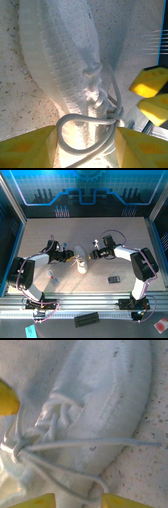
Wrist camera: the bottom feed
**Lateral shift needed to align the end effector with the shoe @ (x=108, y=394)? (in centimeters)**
Close to 2.4 cm right.

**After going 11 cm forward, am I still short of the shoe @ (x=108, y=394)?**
No

